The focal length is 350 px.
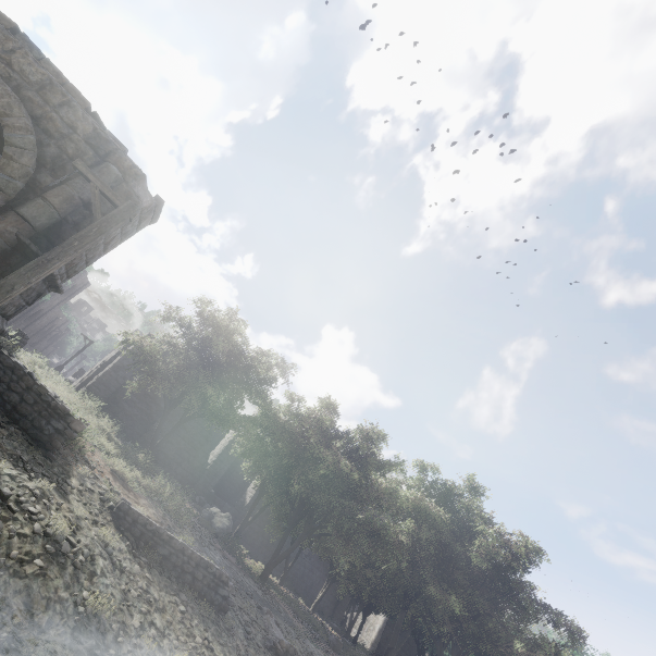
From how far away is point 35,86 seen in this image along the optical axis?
8.82 metres

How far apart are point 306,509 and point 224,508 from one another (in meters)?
14.1

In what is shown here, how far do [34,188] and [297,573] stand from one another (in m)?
33.9

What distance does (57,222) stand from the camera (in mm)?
8667

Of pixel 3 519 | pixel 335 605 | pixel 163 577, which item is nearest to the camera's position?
pixel 3 519

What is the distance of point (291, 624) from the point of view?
13.0m

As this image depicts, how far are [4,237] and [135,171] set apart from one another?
3585 mm

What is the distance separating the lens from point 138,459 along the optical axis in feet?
52.0

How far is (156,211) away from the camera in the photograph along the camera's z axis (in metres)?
11.3

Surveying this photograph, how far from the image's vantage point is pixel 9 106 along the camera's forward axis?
837 centimetres

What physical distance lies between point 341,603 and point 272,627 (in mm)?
28090

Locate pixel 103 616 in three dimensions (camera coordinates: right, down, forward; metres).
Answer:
(-3.67, 4.72, 5.85)

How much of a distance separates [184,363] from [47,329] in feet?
197

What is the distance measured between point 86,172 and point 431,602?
89.1 ft

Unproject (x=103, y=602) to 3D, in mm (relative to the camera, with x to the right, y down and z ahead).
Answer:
(-3686, 4507, 5873)

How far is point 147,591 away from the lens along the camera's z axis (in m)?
7.39

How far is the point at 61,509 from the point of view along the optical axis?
22.2ft

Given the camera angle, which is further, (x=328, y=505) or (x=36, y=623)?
(x=328, y=505)

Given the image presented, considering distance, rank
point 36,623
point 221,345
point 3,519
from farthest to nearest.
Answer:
point 221,345, point 3,519, point 36,623

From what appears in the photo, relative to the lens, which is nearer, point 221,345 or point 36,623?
point 36,623

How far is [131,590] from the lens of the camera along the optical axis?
6.82 metres

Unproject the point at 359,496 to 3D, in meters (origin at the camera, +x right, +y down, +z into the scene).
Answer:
(1.35, 7.24, 15.10)

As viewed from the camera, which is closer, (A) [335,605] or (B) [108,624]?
(B) [108,624]
